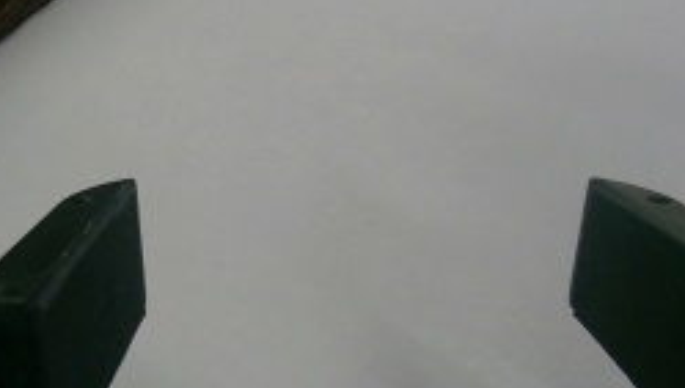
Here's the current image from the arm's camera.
Q: distance between the spot at pixel (356,348) and the spot at pixel (485,86)?
[A] 47 mm
[B] 103 mm
[C] 495 mm
[D] 226 mm
Answer: B
Q: distance between the spot at pixel (348,108) and the spot at pixel (336,6)?
[A] 58 mm
[B] 88 mm
[C] 133 mm
[D] 200 mm
Answer: A
Q: distance between the spot at pixel (584,383) and the spot at pixel (166,42)?
[A] 407 mm
[B] 223 mm
Answer: B
From where this photo was taken, how far away is the spot at pixel (348,108)?
[A] 113 mm
[B] 458 mm
[C] 228 mm
Answer: C
How far does the spot at pixel (336,6) lie from the point of view of this shot?
[A] 559 mm
[B] 259 mm
Answer: B
What's the front-to-back distance from the spot at pixel (356,348) to the spot at pixel (485,86), relative to the camera?
[A] 325 mm
[B] 38 mm
[C] 158 mm
[D] 77 mm
Answer: B
From the camera's viewpoint, is the spot at pixel (584,383) closer in than the spot at pixel (17,144)?
[A] Yes
[B] No
Answer: A
